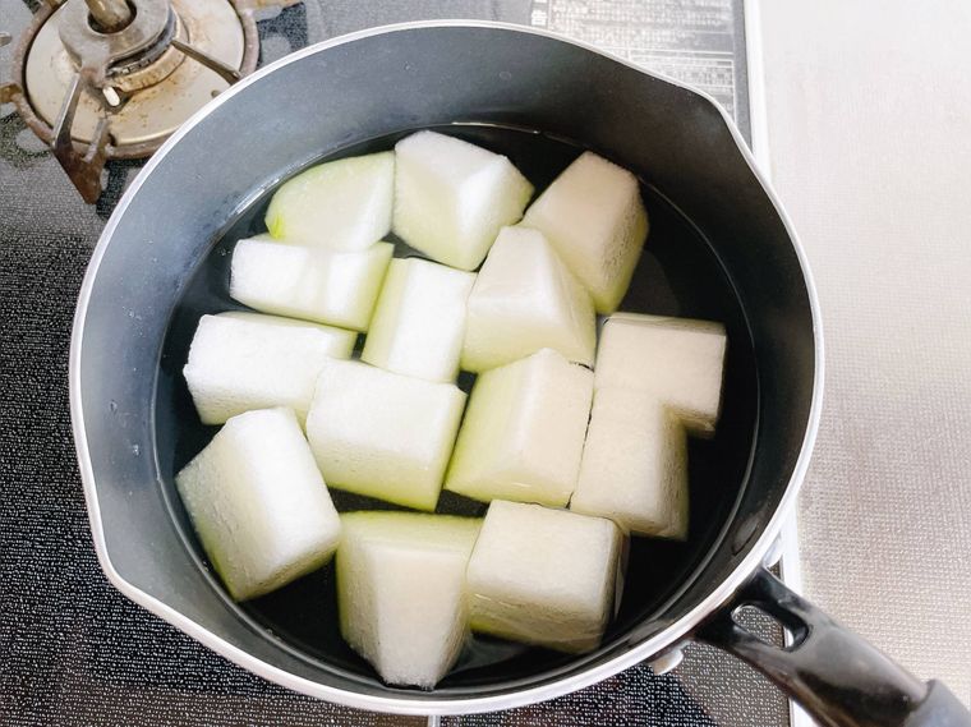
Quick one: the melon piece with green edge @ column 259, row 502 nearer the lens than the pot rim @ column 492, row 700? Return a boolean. false
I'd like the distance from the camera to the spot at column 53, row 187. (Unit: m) 0.375 metres
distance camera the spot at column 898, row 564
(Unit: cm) 34.3 centimetres
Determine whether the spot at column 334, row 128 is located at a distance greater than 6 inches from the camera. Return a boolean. true
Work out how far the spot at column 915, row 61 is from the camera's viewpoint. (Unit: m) 0.414 metres
